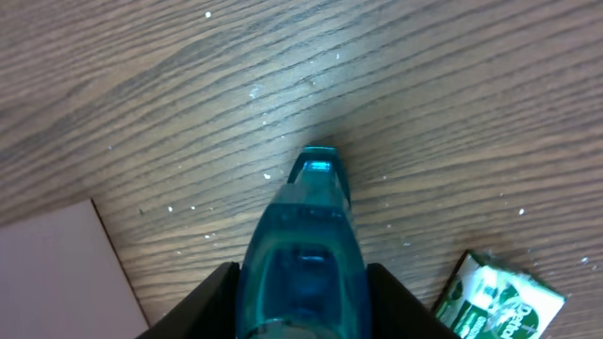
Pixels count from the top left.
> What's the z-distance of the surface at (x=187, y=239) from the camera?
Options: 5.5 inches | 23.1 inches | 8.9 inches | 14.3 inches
8.9 inches
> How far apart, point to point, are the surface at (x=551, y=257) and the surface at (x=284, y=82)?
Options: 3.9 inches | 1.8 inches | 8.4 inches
8.4 inches
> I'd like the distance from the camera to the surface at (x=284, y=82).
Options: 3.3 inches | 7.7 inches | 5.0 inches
7.7 inches
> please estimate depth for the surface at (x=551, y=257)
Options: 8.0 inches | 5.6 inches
8.0 inches
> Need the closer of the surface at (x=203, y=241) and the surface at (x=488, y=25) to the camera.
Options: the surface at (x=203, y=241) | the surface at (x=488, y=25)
the surface at (x=488, y=25)
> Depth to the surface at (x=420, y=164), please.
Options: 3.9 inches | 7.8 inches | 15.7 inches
7.8 inches
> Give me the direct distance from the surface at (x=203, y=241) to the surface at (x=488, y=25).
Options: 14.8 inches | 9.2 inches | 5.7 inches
9.2 inches
